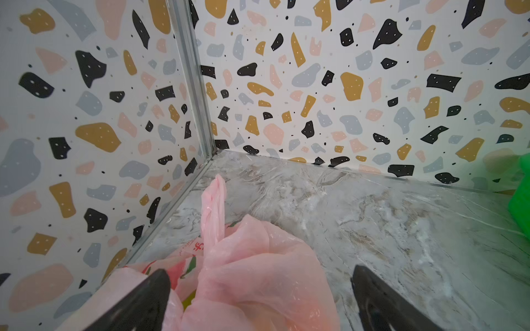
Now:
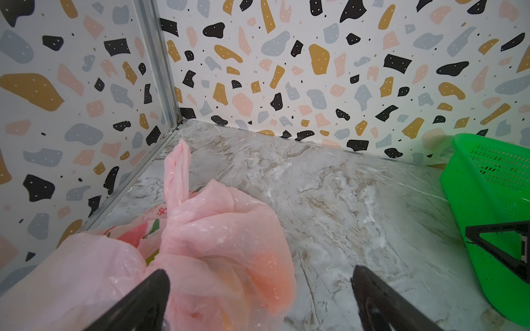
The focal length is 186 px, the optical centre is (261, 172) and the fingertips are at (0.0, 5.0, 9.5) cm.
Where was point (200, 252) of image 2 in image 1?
[237, 297]
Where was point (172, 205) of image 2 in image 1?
[209, 243]
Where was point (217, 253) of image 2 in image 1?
[254, 298]
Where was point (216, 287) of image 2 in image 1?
out of view
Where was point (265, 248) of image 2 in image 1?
[306, 296]
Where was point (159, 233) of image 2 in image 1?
[195, 273]
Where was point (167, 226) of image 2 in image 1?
[204, 266]
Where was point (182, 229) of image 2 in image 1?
[219, 270]
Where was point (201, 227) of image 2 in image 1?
[237, 270]
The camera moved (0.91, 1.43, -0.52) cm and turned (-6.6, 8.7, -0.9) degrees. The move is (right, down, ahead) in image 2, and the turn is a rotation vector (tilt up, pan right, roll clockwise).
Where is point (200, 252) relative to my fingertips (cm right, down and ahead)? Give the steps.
In image 1: (237, 297)
Lens distortion: small, but non-square pixels can throw off triangulation
Depth: about 18.5 cm
Right of the camera: about -6.1 cm
Down from the camera: about 7.5 cm
Offset = (right, down, depth) - fingertips = (-6.1, 7.5, 18.5) - (0.0, 5.0, 9.5) = (-6.1, 2.5, 9.0) cm
Would the fingertips close on that exact spot? no
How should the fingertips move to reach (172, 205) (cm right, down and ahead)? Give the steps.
In image 1: (209, 243)
Lens distortion: small, but non-square pixels can throw off triangulation
Depth: about 20.3 cm
Right of the camera: about -9.7 cm
Down from the camera: about 3.4 cm
Offset = (right, down, depth) - fingertips = (-9.7, 3.4, 20.3) - (0.0, 5.0, 9.5) = (-9.7, -1.6, 10.8) cm
Would the fingertips close on that exact spot? no
